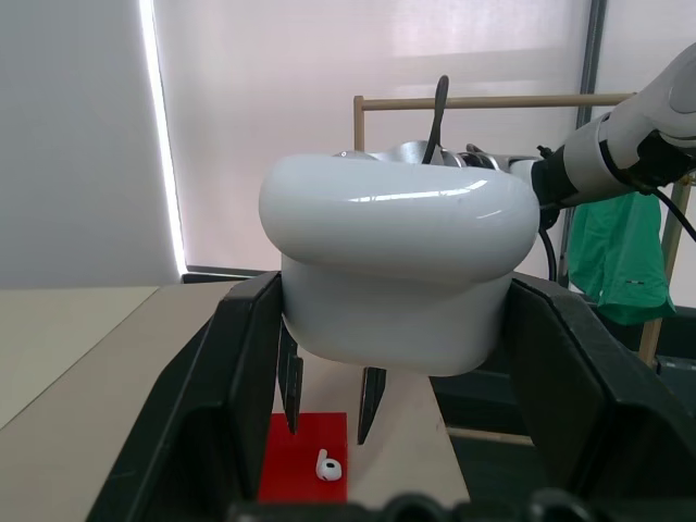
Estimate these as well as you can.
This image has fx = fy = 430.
Is it more than 0.43 meters from the camera to the red tray @ (306, 456)?
1: No 2: Yes
1
Tell me how far into the scene pixel (198, 352) sits, measured from the camera.
1: 0.032 meters 2: 0.069 meters
2
Work out whether pixel (673, 407) or pixel (296, 236) is the more distant one.
1: pixel (673, 407) 2: pixel (296, 236)
2
How far does the camera sit from pixel (665, 489)?
1: 0.027 meters 2: 0.040 meters 3: 0.060 meters
3
What's the z-distance of pixel (331, 474) from the camera?
1: 0.436 meters 2: 0.298 meters
2
How far is pixel (673, 407) to the red tray @ (306, 456)?
1: 0.302 meters 2: 0.693 meters 3: 0.457 meters
1
